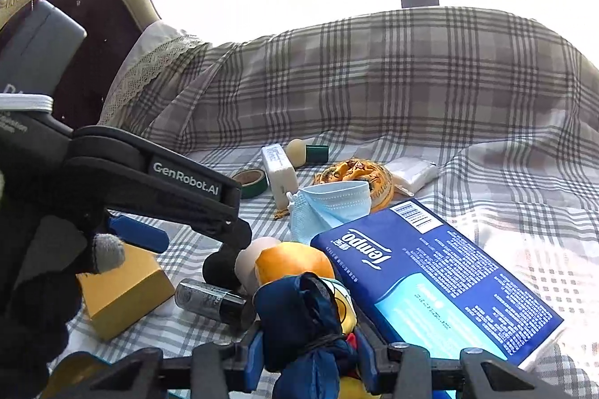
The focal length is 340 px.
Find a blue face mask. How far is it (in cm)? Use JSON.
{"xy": [318, 209], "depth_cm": 29.4}
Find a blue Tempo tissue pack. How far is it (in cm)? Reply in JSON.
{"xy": [428, 288], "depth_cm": 19.1}
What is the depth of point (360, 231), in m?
0.238
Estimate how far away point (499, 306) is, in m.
0.172
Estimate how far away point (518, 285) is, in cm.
18.1
